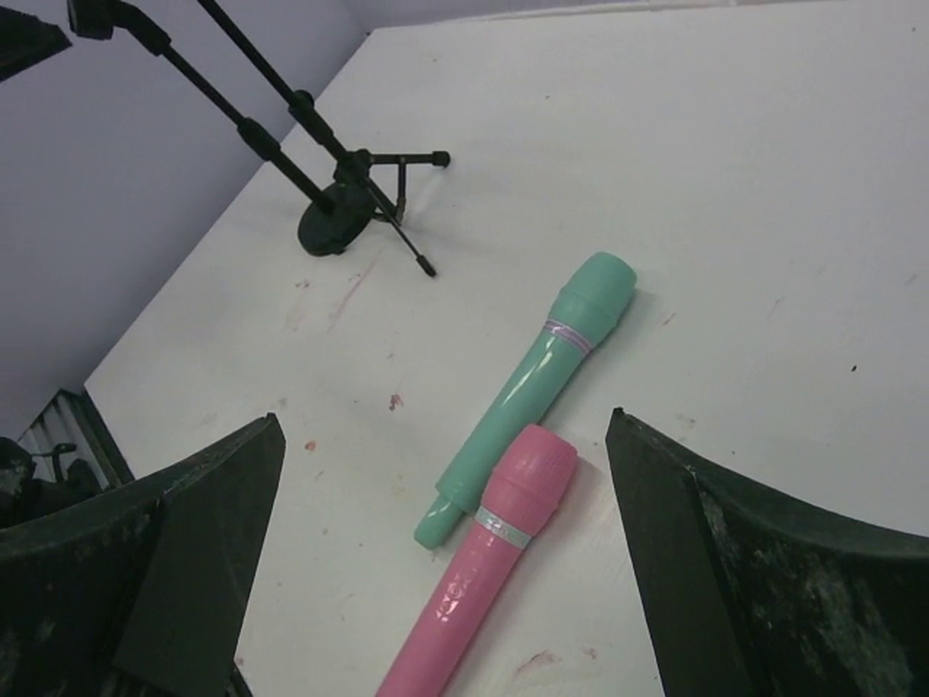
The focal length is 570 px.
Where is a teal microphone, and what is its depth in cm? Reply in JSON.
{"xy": [585, 312], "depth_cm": 38.2}
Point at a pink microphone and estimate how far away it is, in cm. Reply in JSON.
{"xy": [527, 485], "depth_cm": 33.9}
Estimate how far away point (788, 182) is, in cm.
39.7
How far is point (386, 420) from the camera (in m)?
0.478
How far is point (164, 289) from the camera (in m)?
0.826
